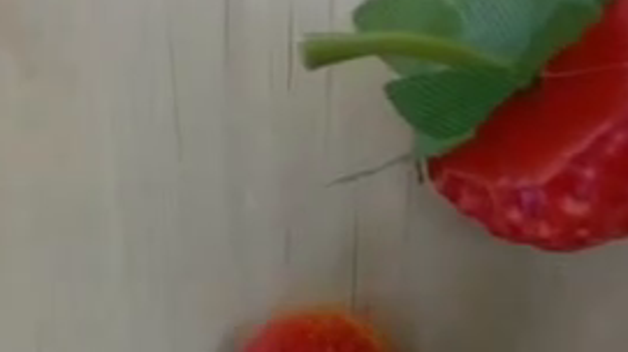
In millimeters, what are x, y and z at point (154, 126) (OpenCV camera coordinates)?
(-22, -7, 103)

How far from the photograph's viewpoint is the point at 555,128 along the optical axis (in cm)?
7.9

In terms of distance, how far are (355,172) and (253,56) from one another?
0.82 inches

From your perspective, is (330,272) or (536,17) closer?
(536,17)

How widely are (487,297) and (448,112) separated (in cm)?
3.9

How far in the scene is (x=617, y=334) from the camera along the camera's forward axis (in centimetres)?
10.9

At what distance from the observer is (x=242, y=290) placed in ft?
0.350

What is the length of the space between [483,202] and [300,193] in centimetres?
2.8

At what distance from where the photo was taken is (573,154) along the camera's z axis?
0.079 meters

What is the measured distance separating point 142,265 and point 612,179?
62mm

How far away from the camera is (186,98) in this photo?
103mm

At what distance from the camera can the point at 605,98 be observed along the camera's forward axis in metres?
0.078

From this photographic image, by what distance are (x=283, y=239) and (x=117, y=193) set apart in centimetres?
2.4

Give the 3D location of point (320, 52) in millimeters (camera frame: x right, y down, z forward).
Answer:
(0, -12, 79)

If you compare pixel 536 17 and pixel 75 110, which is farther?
pixel 75 110

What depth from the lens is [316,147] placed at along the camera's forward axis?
0.343 ft

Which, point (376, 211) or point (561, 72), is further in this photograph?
point (376, 211)

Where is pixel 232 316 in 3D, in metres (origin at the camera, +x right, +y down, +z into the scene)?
(-0.012, 0.020, 0.107)

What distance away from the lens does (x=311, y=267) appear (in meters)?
0.106

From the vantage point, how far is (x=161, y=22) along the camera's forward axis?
0.334 ft
